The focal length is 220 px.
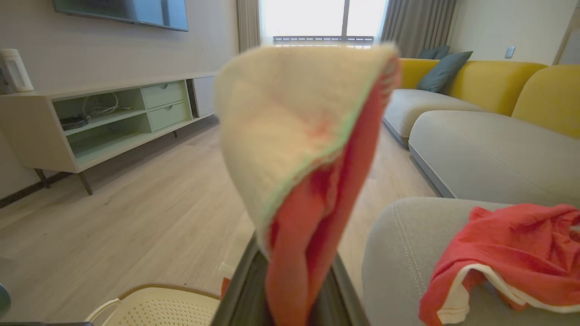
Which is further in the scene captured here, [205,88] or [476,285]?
[205,88]

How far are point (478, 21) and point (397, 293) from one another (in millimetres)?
3489

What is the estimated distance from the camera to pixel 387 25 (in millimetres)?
3400

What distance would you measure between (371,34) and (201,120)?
3306 millimetres

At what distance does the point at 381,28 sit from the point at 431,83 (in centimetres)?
169.0

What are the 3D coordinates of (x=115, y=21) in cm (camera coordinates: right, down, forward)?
(-123.9, -101.9, 154.1)

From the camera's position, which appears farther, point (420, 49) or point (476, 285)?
point (420, 49)

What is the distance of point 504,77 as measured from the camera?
150.8 cm

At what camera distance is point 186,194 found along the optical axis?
1203 millimetres

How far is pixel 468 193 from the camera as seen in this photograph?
2.870ft

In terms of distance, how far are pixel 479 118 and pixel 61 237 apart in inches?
82.10

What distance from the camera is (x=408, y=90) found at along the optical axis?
2.349m

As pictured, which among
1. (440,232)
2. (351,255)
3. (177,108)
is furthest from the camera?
(177,108)

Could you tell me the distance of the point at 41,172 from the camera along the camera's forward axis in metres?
1.232

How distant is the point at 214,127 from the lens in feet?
7.853

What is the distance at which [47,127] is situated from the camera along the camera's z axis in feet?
3.164

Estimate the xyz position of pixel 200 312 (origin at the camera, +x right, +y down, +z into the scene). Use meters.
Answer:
(-0.208, 0.348, 0.522)

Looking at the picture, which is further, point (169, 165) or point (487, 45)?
point (487, 45)

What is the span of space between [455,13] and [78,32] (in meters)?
4.261

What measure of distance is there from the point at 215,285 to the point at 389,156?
145.6cm

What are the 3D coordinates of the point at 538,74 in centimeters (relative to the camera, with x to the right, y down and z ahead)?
(152.3, -55.2, 129.9)

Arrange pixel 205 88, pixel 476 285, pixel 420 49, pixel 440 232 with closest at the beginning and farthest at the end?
1. pixel 476 285
2. pixel 440 232
3. pixel 205 88
4. pixel 420 49

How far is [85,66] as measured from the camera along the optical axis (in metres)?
1.382
